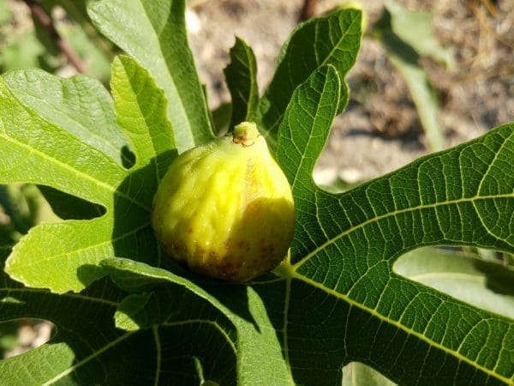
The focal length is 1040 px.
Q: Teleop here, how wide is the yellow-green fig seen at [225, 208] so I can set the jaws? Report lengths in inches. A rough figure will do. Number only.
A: 2
